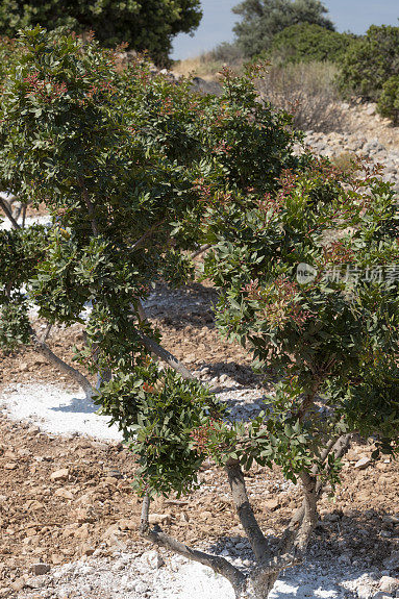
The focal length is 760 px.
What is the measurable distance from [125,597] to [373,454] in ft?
6.50

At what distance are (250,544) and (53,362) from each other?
346 cm

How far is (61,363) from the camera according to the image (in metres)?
8.09

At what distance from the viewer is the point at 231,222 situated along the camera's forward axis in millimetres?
3940

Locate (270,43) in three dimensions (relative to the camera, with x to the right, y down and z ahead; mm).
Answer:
(2979, -10775, 31495)

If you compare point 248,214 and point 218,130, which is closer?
point 248,214

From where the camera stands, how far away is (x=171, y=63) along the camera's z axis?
2307cm

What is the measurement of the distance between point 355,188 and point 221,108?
8.24 ft

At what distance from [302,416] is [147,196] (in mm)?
1847

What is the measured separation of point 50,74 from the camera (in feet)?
15.2

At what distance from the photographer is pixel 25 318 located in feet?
24.8

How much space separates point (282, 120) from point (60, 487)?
379 cm

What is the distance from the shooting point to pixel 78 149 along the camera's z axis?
15.6 ft

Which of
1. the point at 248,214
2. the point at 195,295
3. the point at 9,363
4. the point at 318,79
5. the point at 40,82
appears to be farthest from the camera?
the point at 318,79

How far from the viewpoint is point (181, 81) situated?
764 cm

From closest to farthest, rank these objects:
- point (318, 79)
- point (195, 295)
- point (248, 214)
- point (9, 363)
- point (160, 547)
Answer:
point (248, 214), point (160, 547), point (9, 363), point (195, 295), point (318, 79)

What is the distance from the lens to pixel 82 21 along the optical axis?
2050 cm

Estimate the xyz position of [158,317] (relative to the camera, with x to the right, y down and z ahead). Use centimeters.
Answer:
(-56, 24, 1044)

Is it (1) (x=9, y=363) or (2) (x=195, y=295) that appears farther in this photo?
(2) (x=195, y=295)

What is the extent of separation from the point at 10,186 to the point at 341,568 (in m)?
4.97

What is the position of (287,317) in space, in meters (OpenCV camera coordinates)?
(0.40, 0.08, 3.46)

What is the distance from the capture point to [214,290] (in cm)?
1139

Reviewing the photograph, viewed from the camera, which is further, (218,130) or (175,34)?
(175,34)
